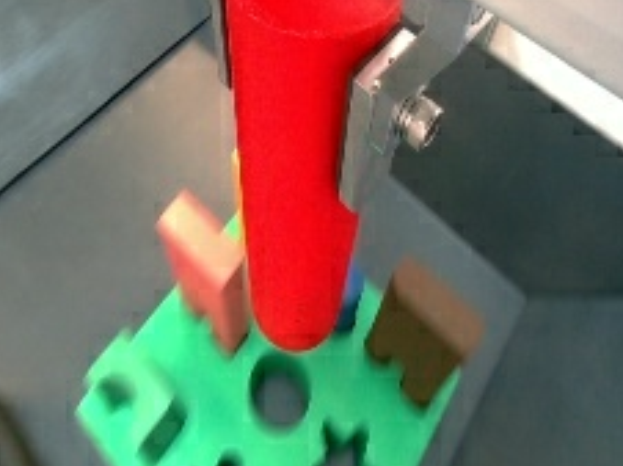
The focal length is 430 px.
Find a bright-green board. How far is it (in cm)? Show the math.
Pixel: (210, 409)
Edge pixels: (81, 419), (439, 419)
Span in pixels = 439 - 81 = 358 px
Actual span ≈ 29.1 cm
Distance = focal length × actual span / span in pixels = 430 × 29.1 / 358 = 35.0 cm
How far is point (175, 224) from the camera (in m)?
0.307
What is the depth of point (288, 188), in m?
0.141
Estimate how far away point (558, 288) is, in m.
0.425
